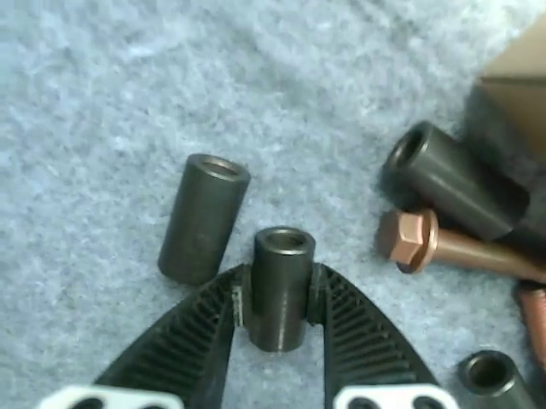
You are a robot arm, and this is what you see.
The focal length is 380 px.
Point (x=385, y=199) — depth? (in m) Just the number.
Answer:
0.115
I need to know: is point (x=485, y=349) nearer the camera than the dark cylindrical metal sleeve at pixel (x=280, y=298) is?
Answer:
No.
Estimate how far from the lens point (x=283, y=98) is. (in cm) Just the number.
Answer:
10.6
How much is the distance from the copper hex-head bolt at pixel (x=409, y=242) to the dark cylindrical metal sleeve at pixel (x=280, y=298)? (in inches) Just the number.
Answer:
1.5
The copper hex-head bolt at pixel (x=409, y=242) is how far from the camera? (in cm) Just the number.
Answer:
10.4
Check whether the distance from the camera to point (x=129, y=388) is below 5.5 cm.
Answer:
No.
